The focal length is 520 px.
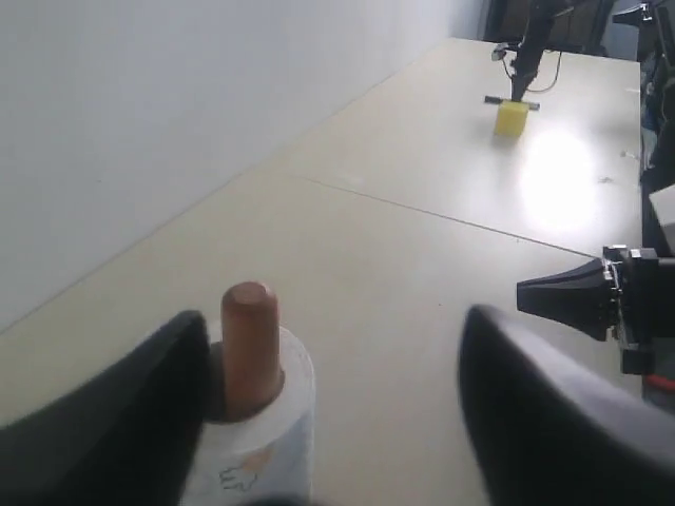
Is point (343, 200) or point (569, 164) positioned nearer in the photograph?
point (343, 200)

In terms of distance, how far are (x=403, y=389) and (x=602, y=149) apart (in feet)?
2.79

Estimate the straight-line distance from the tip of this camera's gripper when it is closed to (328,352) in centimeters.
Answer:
51.6

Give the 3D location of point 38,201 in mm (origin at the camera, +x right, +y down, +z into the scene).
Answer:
(-356, -33, 628)

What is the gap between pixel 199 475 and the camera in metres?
0.21

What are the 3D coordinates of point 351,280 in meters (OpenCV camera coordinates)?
(0.023, 0.073, 0.739)

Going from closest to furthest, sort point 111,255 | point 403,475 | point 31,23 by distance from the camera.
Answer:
point 403,475 < point 31,23 < point 111,255

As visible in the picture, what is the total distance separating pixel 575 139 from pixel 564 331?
2.244 ft

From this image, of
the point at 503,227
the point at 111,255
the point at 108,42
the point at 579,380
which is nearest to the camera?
the point at 579,380

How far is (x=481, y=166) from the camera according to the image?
1.07m

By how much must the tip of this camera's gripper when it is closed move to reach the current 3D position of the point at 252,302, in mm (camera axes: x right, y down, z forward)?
(-36, -2, 94)

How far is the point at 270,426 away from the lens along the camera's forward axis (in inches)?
8.96

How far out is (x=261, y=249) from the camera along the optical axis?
0.80m

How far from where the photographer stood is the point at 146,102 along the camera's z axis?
73.2 centimetres

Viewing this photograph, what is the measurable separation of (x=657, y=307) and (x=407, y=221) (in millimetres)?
516

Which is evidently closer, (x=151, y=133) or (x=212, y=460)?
(x=212, y=460)

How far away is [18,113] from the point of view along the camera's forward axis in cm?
57.5

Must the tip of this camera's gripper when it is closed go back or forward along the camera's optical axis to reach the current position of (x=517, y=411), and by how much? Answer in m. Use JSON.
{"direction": "back", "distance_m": 0.029}

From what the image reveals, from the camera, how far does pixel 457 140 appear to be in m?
1.19

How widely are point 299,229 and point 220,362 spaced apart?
62.4 centimetres

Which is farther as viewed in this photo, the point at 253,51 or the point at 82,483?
the point at 253,51

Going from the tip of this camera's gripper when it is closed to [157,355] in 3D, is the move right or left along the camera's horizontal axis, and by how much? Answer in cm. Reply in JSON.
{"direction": "left", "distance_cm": 3.3}

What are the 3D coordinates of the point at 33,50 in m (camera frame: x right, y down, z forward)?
(-0.327, -0.194, 0.568)

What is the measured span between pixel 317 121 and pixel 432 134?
27.1 centimetres

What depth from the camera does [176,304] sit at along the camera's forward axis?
2.262 feet

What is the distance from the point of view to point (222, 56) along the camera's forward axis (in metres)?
0.85

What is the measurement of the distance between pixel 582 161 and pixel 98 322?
96.3 centimetres
